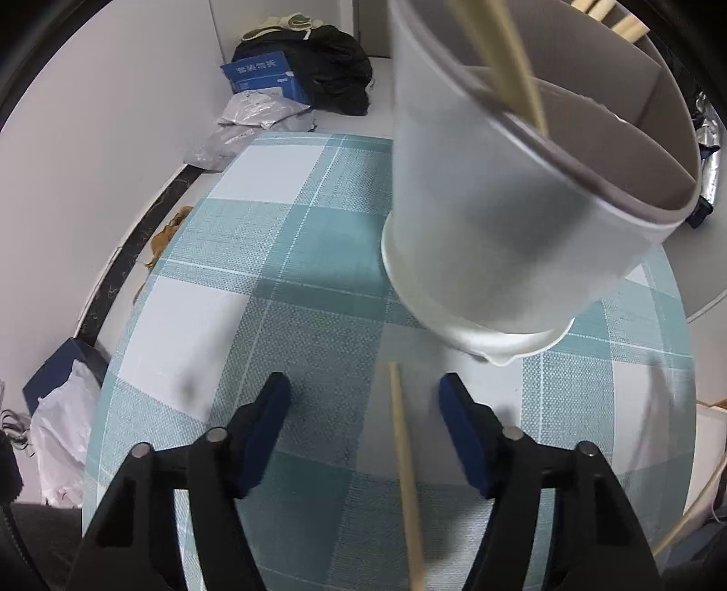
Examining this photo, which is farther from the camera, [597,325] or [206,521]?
[597,325]

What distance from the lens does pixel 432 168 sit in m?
0.062

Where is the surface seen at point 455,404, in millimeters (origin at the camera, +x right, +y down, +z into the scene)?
(33, 34, 92)

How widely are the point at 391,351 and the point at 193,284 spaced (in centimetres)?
11.7

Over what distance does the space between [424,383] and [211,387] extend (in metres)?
0.099

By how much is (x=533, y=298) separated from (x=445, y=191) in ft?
0.139

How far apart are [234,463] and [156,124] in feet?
3.352

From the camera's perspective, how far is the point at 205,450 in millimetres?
63

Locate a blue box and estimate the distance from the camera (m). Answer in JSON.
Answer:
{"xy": [264, 77], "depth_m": 0.741}

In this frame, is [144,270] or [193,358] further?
[144,270]

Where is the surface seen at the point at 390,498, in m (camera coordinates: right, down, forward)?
(0.011, 0.077, 0.096)

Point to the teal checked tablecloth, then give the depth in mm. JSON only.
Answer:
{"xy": [282, 273], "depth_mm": 144}

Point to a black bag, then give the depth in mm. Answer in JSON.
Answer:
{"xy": [327, 77], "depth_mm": 771}

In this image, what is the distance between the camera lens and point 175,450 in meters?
0.066

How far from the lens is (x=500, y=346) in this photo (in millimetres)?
112

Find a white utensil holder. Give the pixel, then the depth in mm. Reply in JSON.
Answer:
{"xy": [523, 191], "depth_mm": 47}

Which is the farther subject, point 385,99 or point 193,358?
point 385,99

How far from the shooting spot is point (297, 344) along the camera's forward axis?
126mm

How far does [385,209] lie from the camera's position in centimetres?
16.5

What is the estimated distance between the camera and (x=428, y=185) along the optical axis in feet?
0.223

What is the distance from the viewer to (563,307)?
2.98 inches
